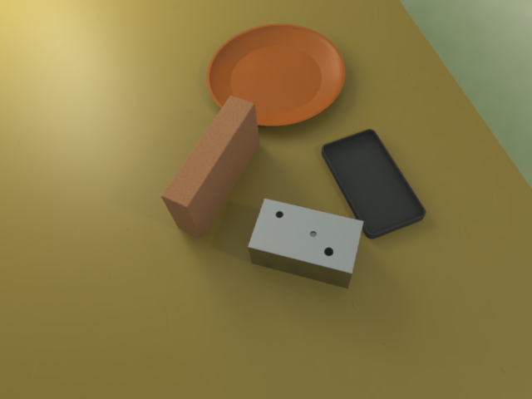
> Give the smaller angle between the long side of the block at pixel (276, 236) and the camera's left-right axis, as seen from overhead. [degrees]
roughly 17°
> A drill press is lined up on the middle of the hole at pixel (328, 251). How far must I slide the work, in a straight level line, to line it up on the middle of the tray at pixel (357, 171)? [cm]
roughly 11.7 cm
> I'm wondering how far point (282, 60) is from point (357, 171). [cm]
roughly 20.5 cm
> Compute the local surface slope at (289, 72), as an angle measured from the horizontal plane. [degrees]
roughly 0°
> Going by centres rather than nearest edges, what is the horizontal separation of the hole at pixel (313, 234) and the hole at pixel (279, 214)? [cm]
roughly 4.0 cm
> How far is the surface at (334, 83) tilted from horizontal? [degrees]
roughly 27°
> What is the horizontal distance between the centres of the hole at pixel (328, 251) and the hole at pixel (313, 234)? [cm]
roughly 2.4 cm
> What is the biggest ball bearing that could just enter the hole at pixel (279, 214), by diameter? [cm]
roughly 0.8 cm
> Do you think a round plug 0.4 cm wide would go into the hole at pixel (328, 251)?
yes
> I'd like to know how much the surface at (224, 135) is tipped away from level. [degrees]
roughly 0°
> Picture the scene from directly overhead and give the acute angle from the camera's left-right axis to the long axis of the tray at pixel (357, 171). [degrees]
roughly 69°
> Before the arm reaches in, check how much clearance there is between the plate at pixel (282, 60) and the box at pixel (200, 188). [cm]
roughly 1.2 cm
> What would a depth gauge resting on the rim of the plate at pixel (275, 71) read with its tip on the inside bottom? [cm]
roughly 1.3 cm
